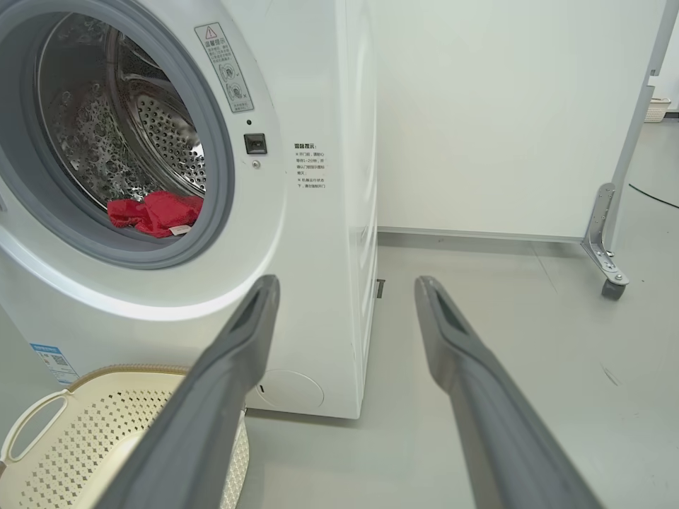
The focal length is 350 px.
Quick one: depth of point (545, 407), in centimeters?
54.2
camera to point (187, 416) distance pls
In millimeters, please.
60
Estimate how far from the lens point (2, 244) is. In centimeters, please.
44.4
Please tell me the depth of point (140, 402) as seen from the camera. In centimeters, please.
49.9
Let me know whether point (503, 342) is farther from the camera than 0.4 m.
Yes
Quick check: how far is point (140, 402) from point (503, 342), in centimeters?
65.3
